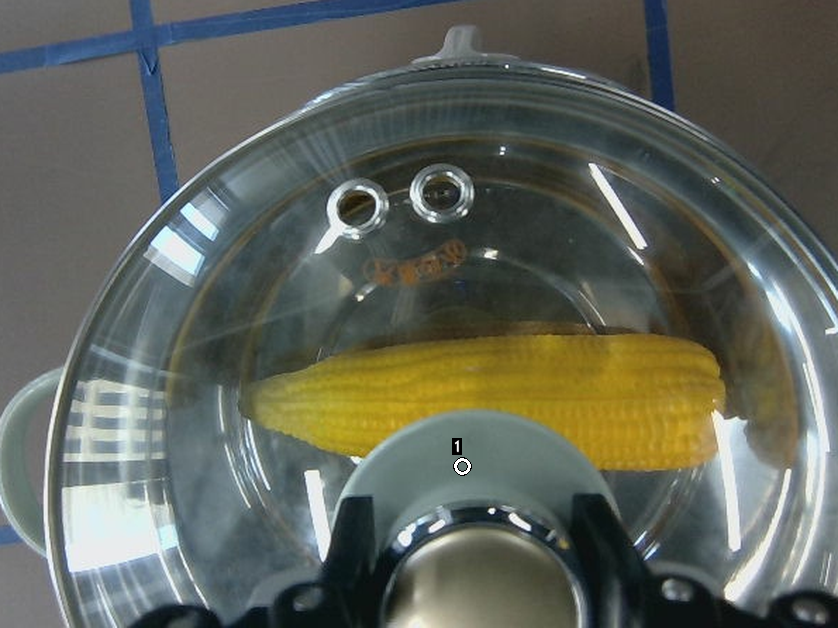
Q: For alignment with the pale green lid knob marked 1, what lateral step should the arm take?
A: It's 0.3 cm to the left.
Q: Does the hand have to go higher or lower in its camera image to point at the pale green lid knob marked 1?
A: It has to go up to point at the pale green lid knob marked 1.
